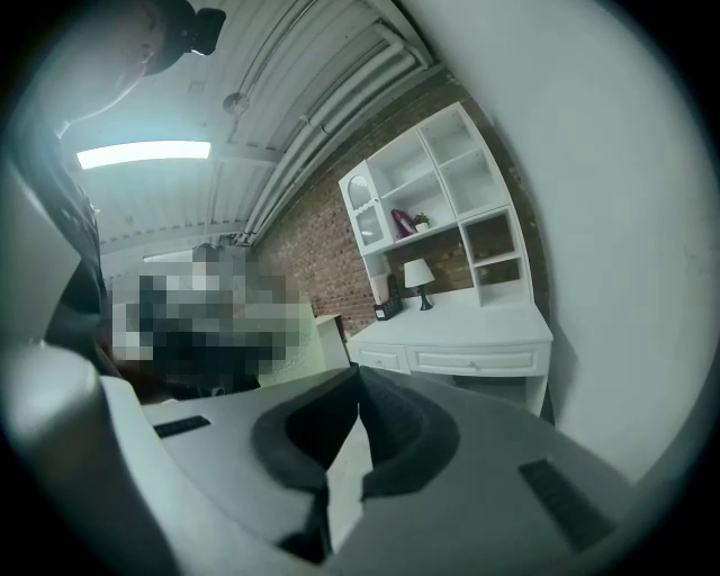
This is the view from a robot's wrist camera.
Between pixel (449, 359) and pixel (336, 149), the one lying at greater depth is pixel (336, 149).
In this photo, of pixel (375, 176) and pixel (412, 336), the one closer to the camera is pixel (412, 336).
The picture puts pixel (439, 151) at a depth of 912 millimeters.
Seen from the camera, pixel (304, 217) lies at a depth of 2138 millimeters.
